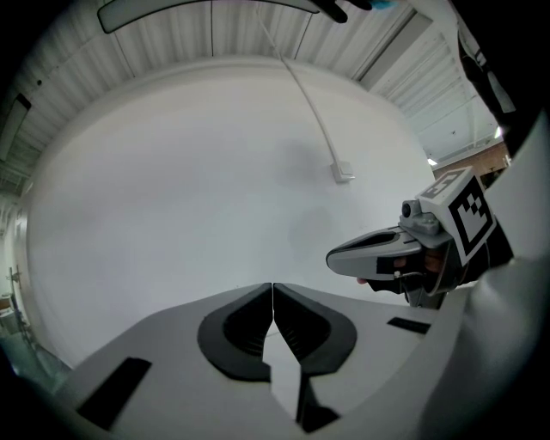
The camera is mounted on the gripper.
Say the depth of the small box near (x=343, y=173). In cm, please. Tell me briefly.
The small box near (x=343, y=173) appears at a camera distance of 42 cm.

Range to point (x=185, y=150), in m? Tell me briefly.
The z-distance from the camera to point (x=185, y=150) is 0.35 m.

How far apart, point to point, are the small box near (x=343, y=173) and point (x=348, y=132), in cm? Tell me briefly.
The distance from the small box near (x=343, y=173) to point (x=348, y=132) is 30 cm.

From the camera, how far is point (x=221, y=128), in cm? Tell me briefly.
The depth of point (x=221, y=128) is 39 cm.

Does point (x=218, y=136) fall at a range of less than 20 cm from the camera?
No.

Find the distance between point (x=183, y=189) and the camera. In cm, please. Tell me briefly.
From the lens, point (x=183, y=189) is about 34 cm away.

